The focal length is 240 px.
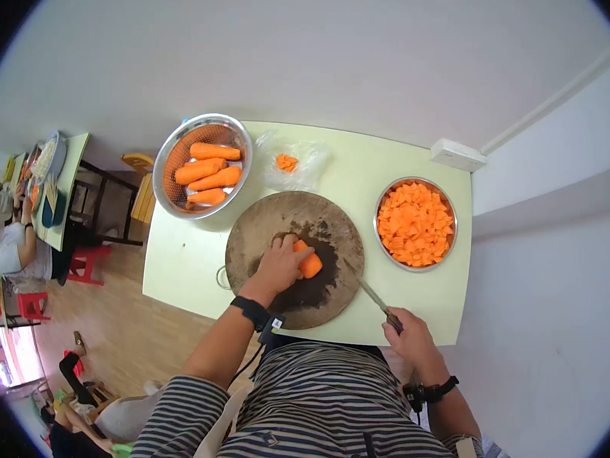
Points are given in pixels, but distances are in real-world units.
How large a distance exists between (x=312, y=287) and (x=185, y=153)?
51.6 centimetres

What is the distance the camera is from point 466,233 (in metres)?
0.57

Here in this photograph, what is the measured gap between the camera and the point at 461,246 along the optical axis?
21.90 inches

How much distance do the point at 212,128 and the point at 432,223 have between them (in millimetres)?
658

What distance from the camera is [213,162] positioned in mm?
572

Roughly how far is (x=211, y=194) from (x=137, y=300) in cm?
124.6

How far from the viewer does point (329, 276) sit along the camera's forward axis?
0.54 meters

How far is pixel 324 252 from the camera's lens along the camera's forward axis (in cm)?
54.8

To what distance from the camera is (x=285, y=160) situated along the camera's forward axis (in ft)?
1.98

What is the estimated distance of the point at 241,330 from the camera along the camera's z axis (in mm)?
351

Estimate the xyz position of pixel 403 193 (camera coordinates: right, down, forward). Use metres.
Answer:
(0.254, -0.092, 0.568)

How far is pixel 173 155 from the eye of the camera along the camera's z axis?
0.57 meters

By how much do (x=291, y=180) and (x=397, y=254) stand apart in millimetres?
323

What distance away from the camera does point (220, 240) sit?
0.59m

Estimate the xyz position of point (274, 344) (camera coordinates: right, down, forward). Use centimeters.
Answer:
(-8.6, 31.5, 58.3)

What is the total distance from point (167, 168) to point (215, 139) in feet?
0.54

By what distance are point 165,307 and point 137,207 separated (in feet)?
1.98

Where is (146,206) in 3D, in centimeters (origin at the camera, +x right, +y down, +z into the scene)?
(-87.1, -11.9, 106.8)
